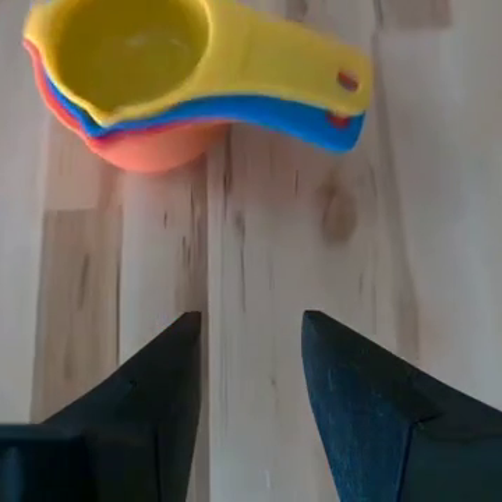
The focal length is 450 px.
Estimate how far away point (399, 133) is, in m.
0.230
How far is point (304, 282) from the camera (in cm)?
22.0
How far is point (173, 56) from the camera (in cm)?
20.4
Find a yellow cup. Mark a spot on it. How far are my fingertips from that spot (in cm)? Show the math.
Where the fingertips would meet: at (258, 333), depth ≈ 11.0 cm
Yellow cup: at (140, 55), depth ≈ 20.4 cm
Ahead = object depth - fingertip depth = 20.4 - 11.0 = 9.4 cm
Right of the fingertips ≈ -4.5 cm
Down from the fingertips ≈ -11.0 cm
Total distance = √(ahead² + right² + down²) = √(9.4² + (-4.5)² + (-11.0)²) = 15.2 cm
